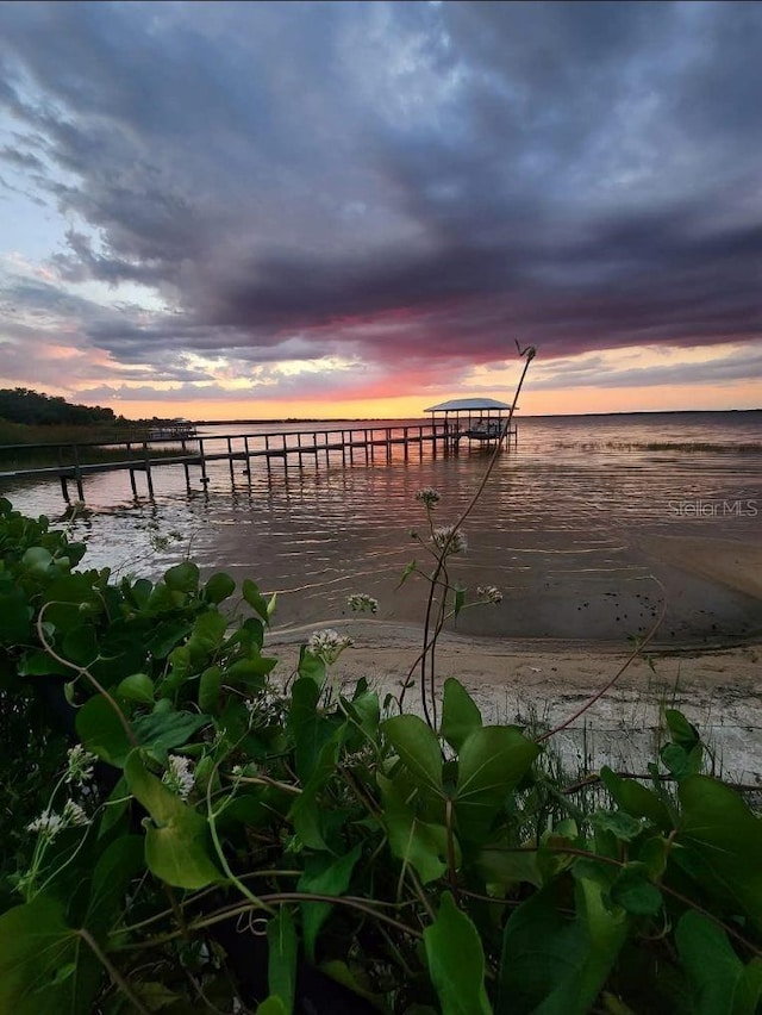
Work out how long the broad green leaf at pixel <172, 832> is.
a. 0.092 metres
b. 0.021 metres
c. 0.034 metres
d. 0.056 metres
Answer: a
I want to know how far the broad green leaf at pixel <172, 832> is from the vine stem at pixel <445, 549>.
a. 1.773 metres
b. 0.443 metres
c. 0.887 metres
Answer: b
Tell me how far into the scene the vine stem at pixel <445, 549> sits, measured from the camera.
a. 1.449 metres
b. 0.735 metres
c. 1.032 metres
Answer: b
